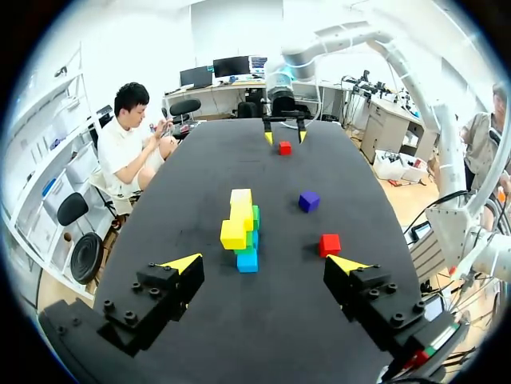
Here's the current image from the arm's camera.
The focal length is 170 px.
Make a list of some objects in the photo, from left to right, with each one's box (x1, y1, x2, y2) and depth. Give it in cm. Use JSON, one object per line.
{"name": "yellow block", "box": [158, 254, 202, 274], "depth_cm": 8.5}
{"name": "black office chair", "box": [169, 98, 201, 125], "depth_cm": 133.6}
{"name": "computer monitor", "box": [180, 66, 212, 87], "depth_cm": 229.9}
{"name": "computer monitor", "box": [213, 56, 251, 78], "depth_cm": 222.5}
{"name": "yellow block", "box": [220, 219, 247, 250], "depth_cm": 21.4}
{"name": "yellow block", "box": [230, 202, 253, 231], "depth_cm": 23.6}
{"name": "yellow block", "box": [230, 189, 252, 206], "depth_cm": 25.9}
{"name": "blue block", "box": [237, 250, 258, 273], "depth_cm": 24.5}
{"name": "green block", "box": [252, 206, 260, 230], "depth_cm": 29.2}
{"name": "red cube", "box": [279, 142, 292, 155], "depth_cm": 48.7}
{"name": "purple cube", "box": [299, 191, 320, 213], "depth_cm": 32.9}
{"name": "red cube", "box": [319, 234, 341, 258], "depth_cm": 26.0}
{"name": "white plastic bin", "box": [373, 150, 406, 181], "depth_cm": 151.7}

